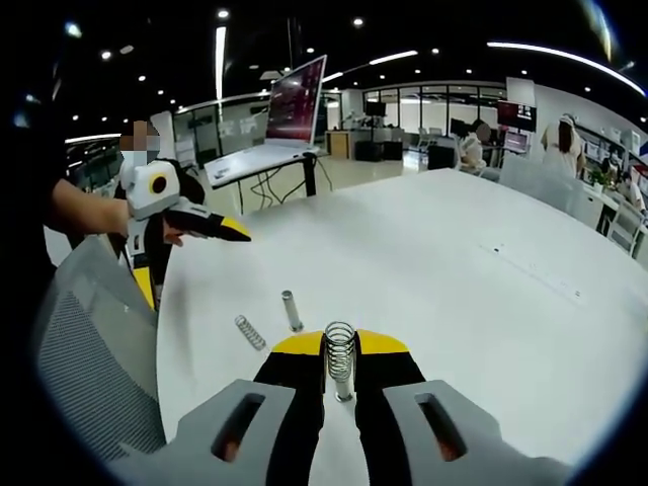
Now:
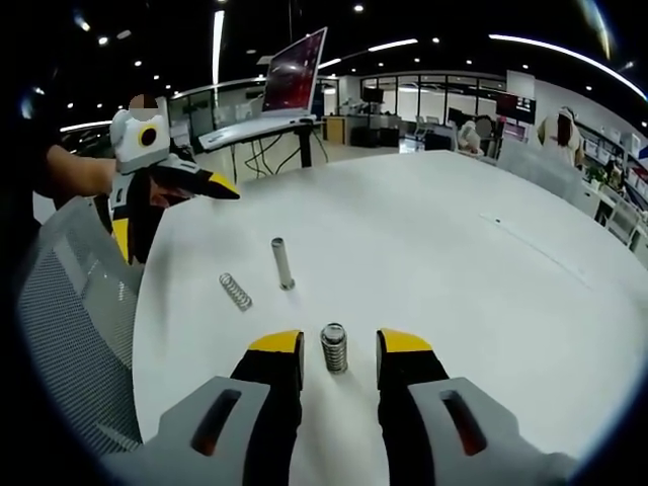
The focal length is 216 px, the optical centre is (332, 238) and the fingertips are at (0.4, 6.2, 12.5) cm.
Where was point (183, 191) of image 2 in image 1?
[196, 233]
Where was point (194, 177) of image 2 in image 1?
[206, 221]
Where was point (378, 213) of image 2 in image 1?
[379, 247]
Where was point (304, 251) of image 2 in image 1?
[311, 292]
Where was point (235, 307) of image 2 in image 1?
[251, 347]
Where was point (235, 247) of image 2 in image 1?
[247, 285]
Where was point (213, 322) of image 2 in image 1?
[232, 359]
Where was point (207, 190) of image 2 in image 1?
[219, 233]
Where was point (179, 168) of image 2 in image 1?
[191, 212]
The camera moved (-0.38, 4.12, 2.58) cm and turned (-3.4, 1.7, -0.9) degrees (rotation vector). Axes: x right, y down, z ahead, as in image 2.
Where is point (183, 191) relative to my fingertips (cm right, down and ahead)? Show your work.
In image 1: (196, 233)
Lens distortion: too large to triangulate
Depth ≈ 23.3 cm
Right of the camera ≈ -19.9 cm
Down from the camera ≈ -6.2 cm
From the fingertips = (right, down, depth) − fingertips = (-19.9, -6.2, 23.3) − (0.4, 6.2, 12.5) = (-20.3, -12.4, 10.8) cm
Between the fingers? no
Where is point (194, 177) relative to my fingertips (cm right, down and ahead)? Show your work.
In image 1: (206, 221)
Lens distortion: too large to triangulate
Depth ≈ 22.3 cm
Right of the camera ≈ -17.4 cm
Down from the camera ≈ -7.7 cm
From the fingertips = (right, down, depth) − fingertips = (-17.4, -7.7, 22.3) − (0.4, 6.2, 12.5) = (-17.8, -13.9, 9.8) cm
Between the fingers? no
